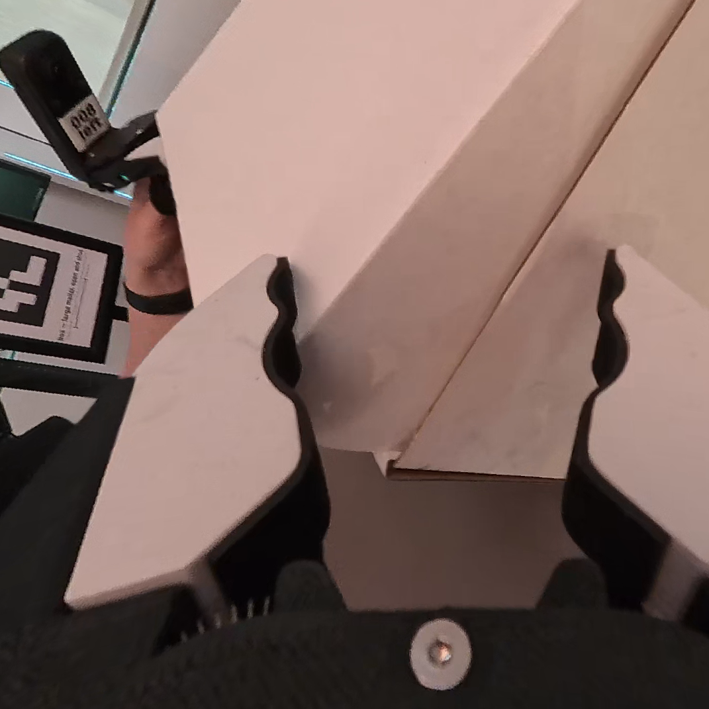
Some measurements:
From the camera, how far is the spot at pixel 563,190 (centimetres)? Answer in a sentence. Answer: Looking through the camera, the spot at pixel 563,190 is about 12.3 centimetres away.
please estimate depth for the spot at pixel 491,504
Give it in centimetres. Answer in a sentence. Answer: In camera coordinates, the spot at pixel 491,504 has a depth of 25.8 centimetres.
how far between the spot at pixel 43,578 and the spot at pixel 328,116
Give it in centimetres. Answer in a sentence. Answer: The Euclidean distance from the spot at pixel 43,578 to the spot at pixel 328,116 measures 13.9 centimetres.
